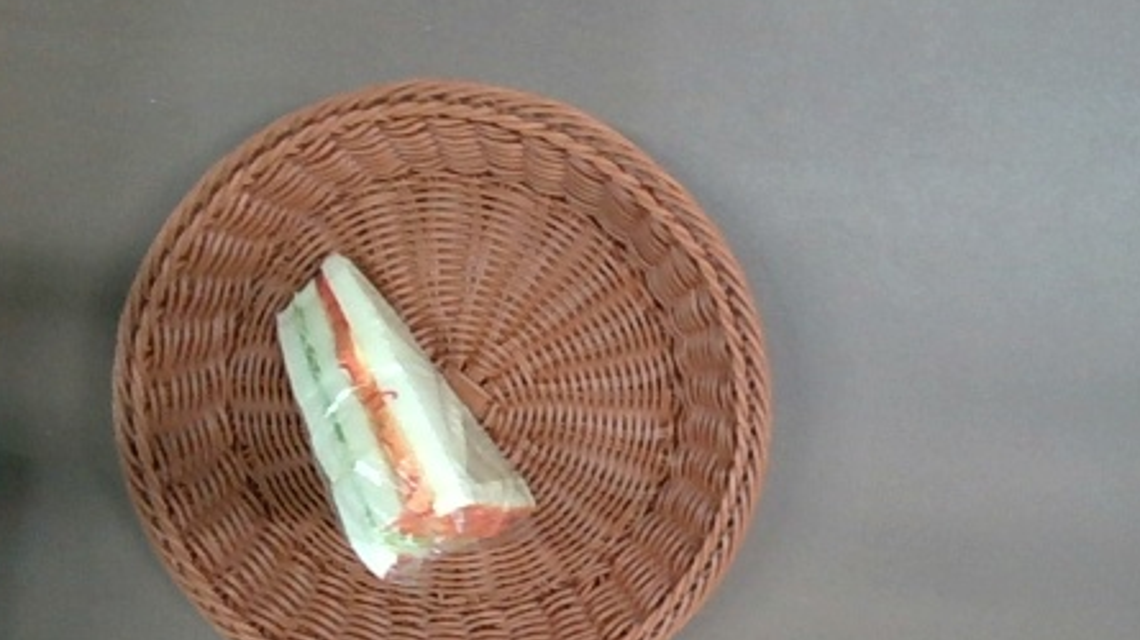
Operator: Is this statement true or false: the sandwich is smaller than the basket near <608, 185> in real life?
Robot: True
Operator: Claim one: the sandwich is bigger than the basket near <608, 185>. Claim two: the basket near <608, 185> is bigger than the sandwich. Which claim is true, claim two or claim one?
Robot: Claim two
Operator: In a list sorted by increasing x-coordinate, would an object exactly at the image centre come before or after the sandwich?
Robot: After
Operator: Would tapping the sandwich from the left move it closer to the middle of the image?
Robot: Yes
